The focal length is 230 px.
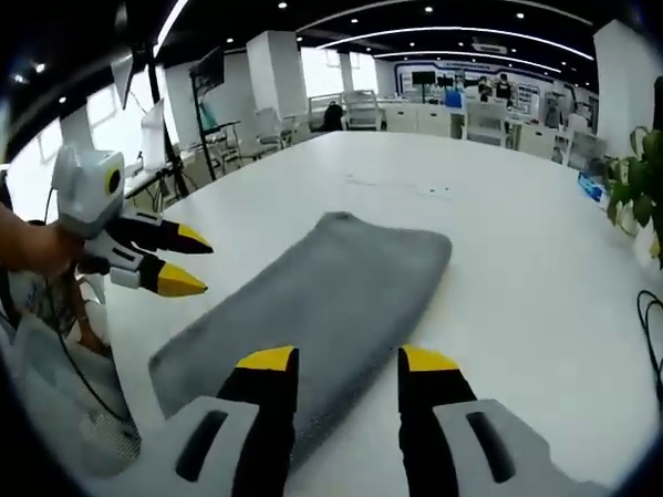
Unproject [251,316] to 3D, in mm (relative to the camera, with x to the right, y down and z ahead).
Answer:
(-88, 74, 242)

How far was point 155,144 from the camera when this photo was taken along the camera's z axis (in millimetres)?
619

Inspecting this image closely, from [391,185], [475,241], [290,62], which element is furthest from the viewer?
[290,62]

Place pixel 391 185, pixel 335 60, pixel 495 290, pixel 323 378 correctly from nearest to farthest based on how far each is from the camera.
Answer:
pixel 323 378
pixel 495 290
pixel 391 185
pixel 335 60

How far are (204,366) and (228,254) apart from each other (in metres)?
0.20

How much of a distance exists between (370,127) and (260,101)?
2658 mm

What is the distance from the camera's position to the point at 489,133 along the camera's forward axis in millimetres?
1798

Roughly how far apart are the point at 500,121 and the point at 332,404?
8.851 feet

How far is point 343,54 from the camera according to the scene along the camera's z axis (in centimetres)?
488.0

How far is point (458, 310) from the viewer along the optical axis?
8.19 inches

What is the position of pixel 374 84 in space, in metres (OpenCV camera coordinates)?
(1.282, -5.054, 5.878)

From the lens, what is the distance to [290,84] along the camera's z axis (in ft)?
12.27

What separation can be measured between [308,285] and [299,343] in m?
0.07

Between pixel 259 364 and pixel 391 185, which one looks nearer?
pixel 259 364

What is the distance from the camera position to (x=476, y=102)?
1.79 meters

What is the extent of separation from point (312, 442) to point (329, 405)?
3.5cm

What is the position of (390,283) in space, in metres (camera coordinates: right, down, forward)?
(0.057, 0.035, 0.224)

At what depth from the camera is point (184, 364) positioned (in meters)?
0.19

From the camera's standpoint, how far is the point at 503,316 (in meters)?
0.19

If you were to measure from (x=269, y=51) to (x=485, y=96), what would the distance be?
3.72 m

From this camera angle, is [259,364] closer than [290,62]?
Yes

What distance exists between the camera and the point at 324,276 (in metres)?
0.26

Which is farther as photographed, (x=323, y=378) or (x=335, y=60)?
(x=335, y=60)
